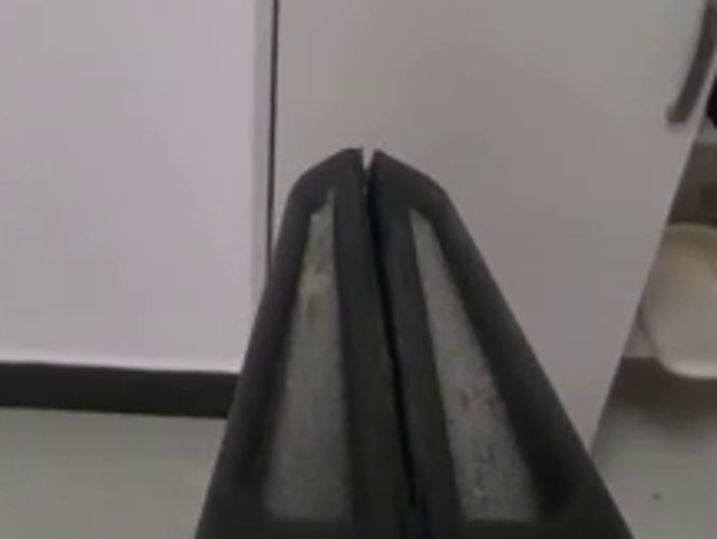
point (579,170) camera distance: 60.3 centimeters.
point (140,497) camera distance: 104.4 centimeters.
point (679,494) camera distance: 96.6 centimeters.
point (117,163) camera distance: 90.7 centimeters.
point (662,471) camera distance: 98.0 centimeters.
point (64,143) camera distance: 89.1 centimeters.
